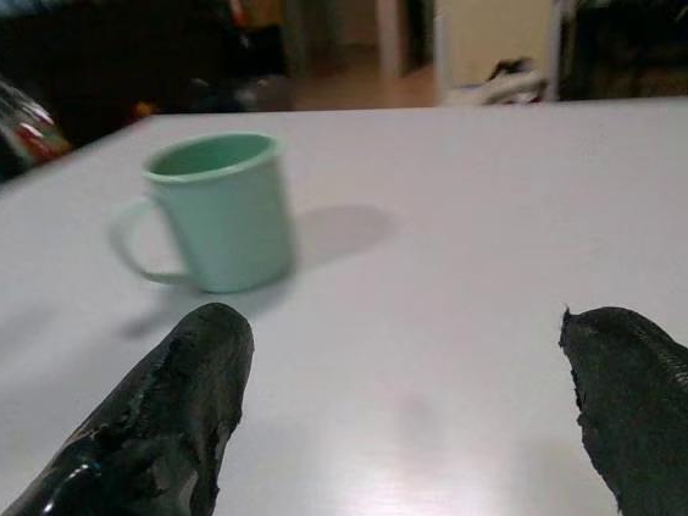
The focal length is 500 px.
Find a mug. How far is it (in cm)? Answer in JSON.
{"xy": [218, 186], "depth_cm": 27.2}
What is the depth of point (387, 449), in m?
0.21
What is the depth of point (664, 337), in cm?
7.6
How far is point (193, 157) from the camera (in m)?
0.32
